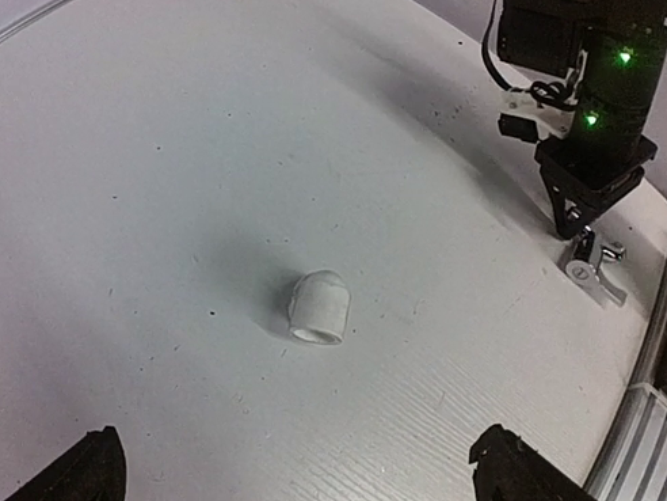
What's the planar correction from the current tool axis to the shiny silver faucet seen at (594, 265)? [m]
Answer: 0.260 m to the right, then 0.102 m down
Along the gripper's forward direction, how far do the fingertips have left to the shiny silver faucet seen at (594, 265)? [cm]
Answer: 24.9 cm
